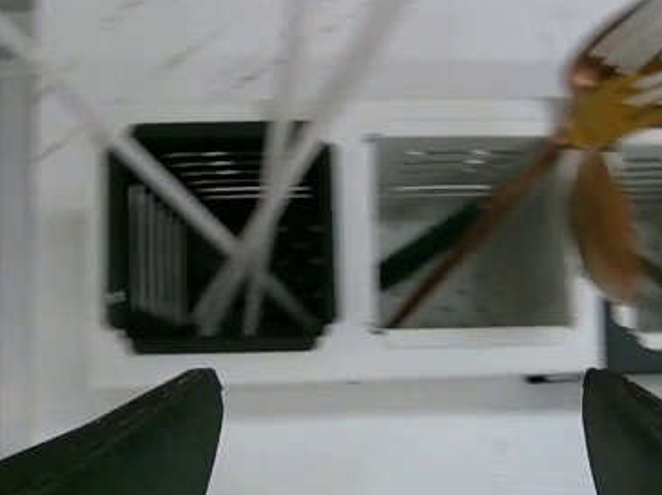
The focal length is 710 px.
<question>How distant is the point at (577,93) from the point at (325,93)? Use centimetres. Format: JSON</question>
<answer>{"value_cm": 18.7}</answer>
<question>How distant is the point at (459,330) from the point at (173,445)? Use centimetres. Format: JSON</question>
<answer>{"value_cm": 14.9}</answer>
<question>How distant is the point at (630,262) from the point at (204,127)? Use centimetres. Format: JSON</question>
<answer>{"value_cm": 16.3}</answer>
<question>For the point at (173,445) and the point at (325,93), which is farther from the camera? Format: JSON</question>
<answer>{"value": "point at (325,93)"}</answer>
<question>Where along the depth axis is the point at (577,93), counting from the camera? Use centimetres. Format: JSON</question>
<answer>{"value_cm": 25.7}</answer>
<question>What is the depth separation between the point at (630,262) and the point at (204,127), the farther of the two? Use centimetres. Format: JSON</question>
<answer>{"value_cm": 9.0}</answer>
